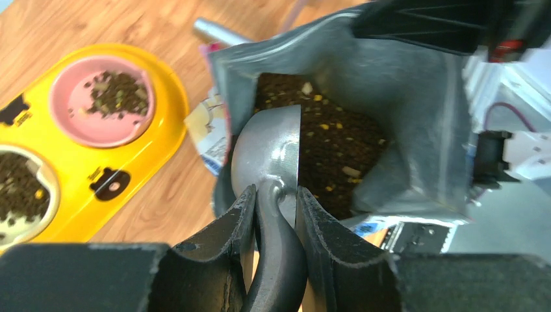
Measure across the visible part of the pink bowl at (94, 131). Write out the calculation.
Actual size ≈ 12.8 cm
Edges: (102, 56), (102, 147)
Size in pixels = 147 - 56 = 91 px
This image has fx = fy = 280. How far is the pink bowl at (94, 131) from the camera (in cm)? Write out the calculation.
Depth = focal length * actual size / size in pixels = 280 * 12.8 / 91 = 39.4 cm
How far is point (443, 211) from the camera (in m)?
0.204
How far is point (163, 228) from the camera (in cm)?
42.8
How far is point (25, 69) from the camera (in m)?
0.404
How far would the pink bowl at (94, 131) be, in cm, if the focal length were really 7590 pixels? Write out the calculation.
Depth = focal length * actual size / size in pixels = 7590 * 12.8 / 91 = 1067.6 cm
